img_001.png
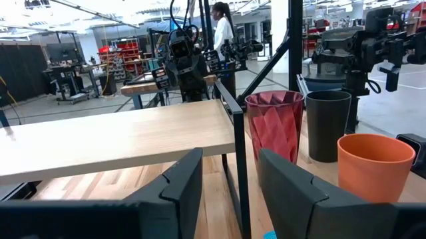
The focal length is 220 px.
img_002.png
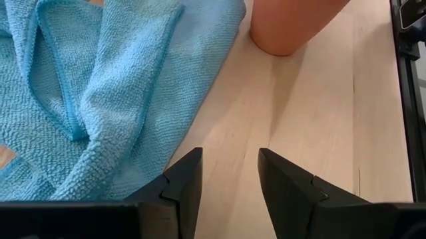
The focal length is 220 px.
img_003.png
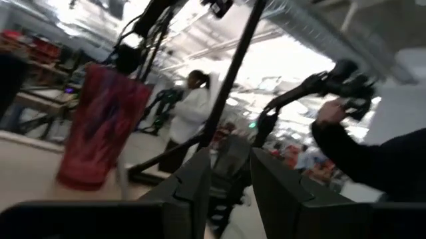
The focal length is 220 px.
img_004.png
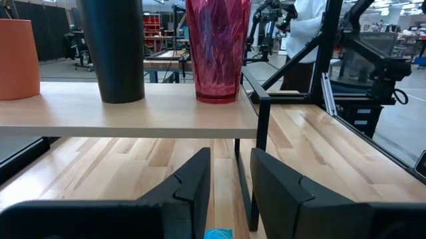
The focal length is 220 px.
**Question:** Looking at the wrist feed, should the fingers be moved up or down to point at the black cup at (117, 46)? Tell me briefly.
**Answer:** Go up to aim at the black cup at (117, 46).

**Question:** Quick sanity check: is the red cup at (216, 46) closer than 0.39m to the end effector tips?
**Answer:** Yes.

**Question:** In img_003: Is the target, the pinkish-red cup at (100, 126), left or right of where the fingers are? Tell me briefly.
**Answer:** I'd say left.

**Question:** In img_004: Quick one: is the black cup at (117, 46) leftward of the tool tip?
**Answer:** Yes.

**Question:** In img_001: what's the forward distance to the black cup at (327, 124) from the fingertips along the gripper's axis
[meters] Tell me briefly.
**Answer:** 0.273m more.

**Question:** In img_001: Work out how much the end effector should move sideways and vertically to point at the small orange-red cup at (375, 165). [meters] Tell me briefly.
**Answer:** 0.173m right and 0.076m down, then it's aligned.

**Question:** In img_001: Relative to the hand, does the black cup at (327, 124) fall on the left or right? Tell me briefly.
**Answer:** Right, that's it.

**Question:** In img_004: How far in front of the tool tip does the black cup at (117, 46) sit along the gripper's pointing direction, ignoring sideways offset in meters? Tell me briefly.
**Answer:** 0.176m.

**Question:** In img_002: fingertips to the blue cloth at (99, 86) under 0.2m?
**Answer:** Yes.

